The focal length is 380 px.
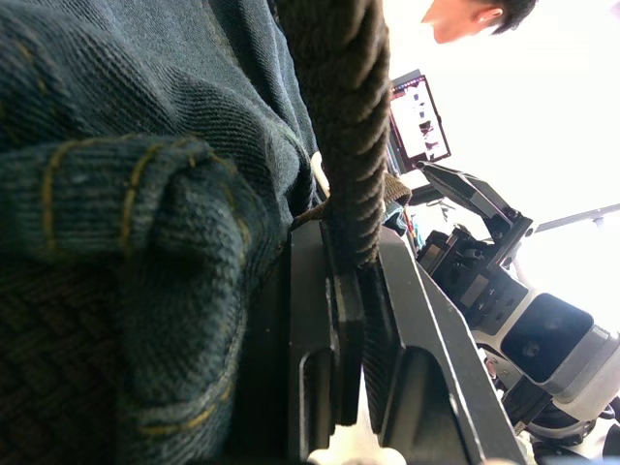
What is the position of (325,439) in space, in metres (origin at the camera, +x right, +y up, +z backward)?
(0.003, -0.034, -0.062)

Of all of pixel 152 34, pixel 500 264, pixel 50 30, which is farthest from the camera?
pixel 500 264

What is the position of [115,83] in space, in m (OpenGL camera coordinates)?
(-0.031, 0.024, -0.061)

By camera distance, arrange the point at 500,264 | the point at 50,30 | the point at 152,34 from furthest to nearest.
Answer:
1. the point at 500,264
2. the point at 152,34
3. the point at 50,30

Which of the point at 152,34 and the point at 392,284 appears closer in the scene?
the point at 392,284

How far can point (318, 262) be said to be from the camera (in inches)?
2.66

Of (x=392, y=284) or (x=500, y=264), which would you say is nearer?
(x=392, y=284)

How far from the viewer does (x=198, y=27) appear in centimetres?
11.2

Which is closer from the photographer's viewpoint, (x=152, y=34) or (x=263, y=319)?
(x=263, y=319)

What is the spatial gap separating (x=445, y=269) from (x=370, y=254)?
160 millimetres

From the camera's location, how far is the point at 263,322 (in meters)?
0.060

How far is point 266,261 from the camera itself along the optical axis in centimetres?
6.5

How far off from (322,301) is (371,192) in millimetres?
19

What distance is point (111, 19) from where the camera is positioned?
83mm

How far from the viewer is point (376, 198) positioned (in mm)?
62

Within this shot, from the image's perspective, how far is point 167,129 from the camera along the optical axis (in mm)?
69

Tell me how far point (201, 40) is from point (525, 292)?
0.197m

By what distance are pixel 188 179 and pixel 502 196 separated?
19.8cm

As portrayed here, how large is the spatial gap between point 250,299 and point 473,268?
175 mm

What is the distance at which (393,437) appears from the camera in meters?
0.066

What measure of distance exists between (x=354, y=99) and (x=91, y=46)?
1.62 inches

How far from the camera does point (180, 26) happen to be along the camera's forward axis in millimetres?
105

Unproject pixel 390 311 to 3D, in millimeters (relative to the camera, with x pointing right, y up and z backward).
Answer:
(13, -13, -61)
